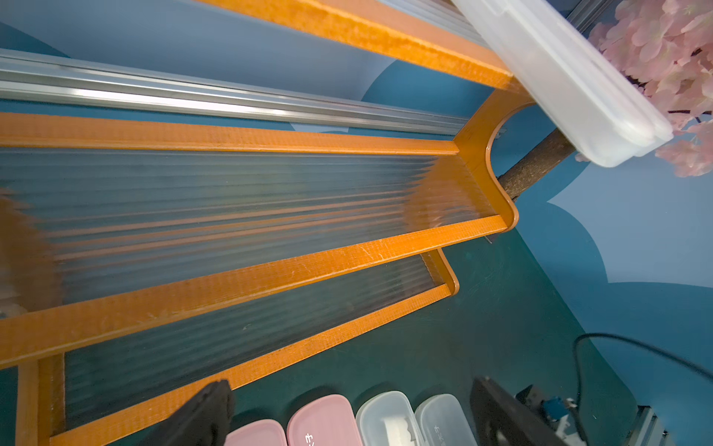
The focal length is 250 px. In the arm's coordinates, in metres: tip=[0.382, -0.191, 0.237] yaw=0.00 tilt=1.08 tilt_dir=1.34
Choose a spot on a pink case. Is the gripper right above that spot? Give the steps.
Pink case: at (323, 425)
Going straight down, the gripper lands at: (269, 399)
Error right in the picture: about 0.058 m
Error up in the picture: about -0.021 m
Picture right, in the arm's axes = (cos(yaw), sin(yaw)) = (cos(0.00), sin(0.00)) = (1.000, 0.000)
Picture up, in the arm's axes = (-sin(yaw), cos(yaw)) = (0.000, 1.000)
Move = error right * picture right + error up * picture up = 0.058 * (1.000, 0.000) + (-0.021) * (0.000, 1.000) = (0.058, -0.021) m
New position = tip + move = (0.382, -0.191) + (0.058, -0.021) = (0.440, -0.212) m
Distance to move = sqrt(0.058^2 + (-0.021)^2) = 0.062 m
Lined up (within 0.02 m)? 0.062 >= 0.02, so no
